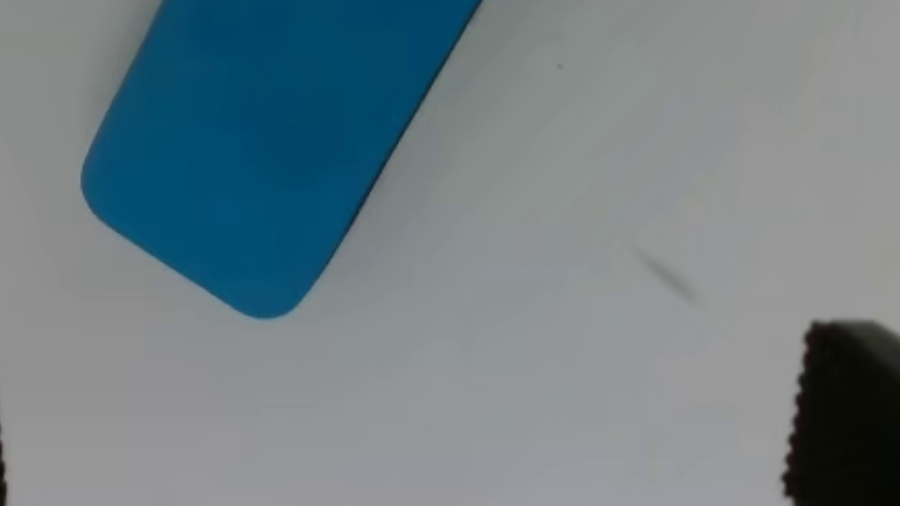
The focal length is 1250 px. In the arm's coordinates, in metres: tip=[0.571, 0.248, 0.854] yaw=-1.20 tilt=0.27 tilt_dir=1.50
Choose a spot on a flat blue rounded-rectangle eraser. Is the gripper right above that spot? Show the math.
Flat blue rounded-rectangle eraser: pixel (318, 7)
Where the gripper would land: (522, 47)
Error right in the picture ≈ -0.036 m
Error up in the picture ≈ 0.011 m
Picture right, in the arm's axes = (cos(yaw), sin(yaw)) = (cos(-1.20), sin(-1.20)) = (0.362, -0.932)
Picture up, in the arm's axes = (-sin(yaw), cos(yaw)) = (0.932, 0.362)
Move = error right × picture right + error up × picture up = -0.036 × (0.362, -0.932) + 0.011 × (0.932, 0.362) = (-0.003, 0.038) m
Goal = tip + move = (0.571, 0.248) + (-0.003, 0.038) = (0.568, 0.286) m
Distance to move = √((-0.003)² + 0.038²) = 0.038 m
Lined up (within 0.02 m)? 0.038 ≥ 0.02, so no
